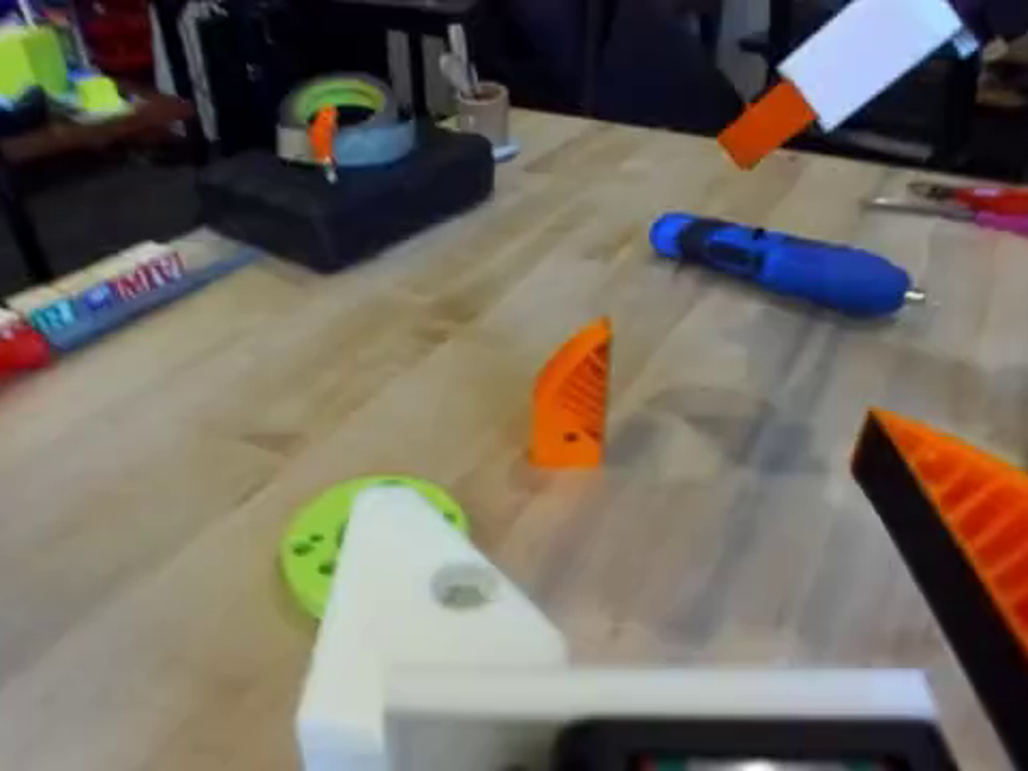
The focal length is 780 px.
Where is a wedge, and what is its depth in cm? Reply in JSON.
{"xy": [572, 397], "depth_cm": 42.2}
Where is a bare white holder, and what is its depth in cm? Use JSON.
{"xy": [414, 622], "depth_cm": 10.1}
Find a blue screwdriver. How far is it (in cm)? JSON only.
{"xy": [784, 262], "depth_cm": 59.4}
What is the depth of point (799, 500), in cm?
42.7
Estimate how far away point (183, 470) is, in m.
0.444
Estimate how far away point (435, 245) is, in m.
0.699
